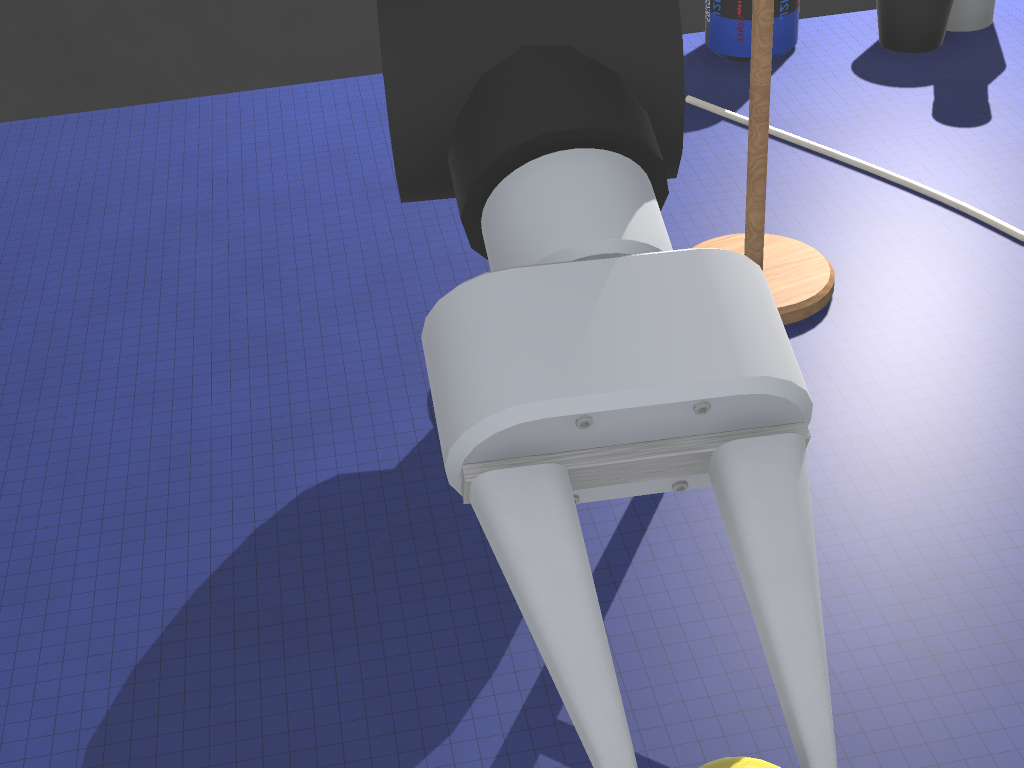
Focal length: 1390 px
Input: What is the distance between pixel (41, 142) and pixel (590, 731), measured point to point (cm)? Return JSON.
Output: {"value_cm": 95.7}
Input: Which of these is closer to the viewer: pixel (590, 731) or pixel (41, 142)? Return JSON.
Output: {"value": "pixel (590, 731)"}
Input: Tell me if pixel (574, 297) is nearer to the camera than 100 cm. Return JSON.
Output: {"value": true}
